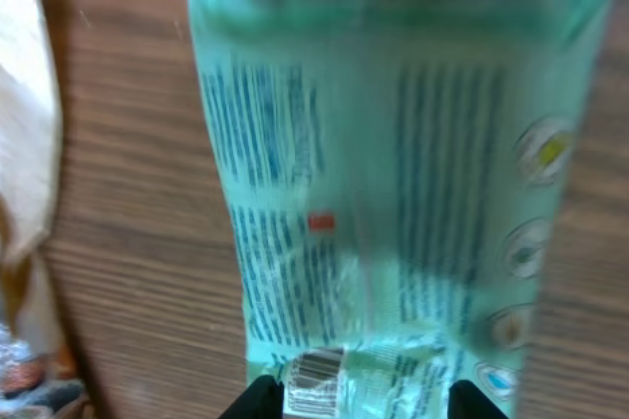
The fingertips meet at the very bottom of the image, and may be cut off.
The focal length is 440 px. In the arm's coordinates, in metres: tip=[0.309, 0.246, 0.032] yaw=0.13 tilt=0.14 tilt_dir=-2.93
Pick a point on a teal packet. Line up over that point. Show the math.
Teal packet: pixel (395, 107)
Where the gripper would land: (392, 318)
Offset right in the image ≈ -0.001 m
Offset up in the image ≈ 0.058 m
Image right, in the arm's axes = (cos(yaw), sin(yaw)) = (cos(0.13), sin(0.13)) = (0.992, 0.130)
Image up, in the arm's axes = (-sin(yaw), cos(yaw)) = (-0.130, 0.992)
Move = offset right · image right + offset up · image up = -0.001 · (0.992, 0.130) + 0.058 · (-0.130, 0.992) = (-0.009, 0.057) m
Target = tip + move = (0.309, 0.246) + (-0.009, 0.057) = (0.300, 0.303) m
Length of the move = √((-0.009)² + 0.057²) = 0.058 m
Already lined up (within 0.02 m)? 0.058 ≥ 0.02, so no
